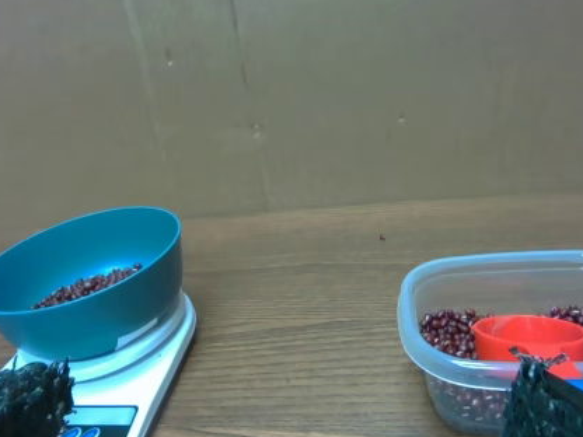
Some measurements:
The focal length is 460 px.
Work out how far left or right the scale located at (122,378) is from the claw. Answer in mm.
left 130 mm
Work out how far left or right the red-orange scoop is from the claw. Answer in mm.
right 154 mm
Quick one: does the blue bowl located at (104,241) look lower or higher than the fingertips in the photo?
higher
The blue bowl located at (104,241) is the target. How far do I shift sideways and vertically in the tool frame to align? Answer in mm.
left 189 mm / down 135 mm
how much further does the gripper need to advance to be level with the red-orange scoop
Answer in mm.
approximately 151 mm
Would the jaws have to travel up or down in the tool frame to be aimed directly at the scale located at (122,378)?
down
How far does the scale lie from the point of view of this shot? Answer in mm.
approximately 344 mm
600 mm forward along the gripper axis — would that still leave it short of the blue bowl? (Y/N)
N
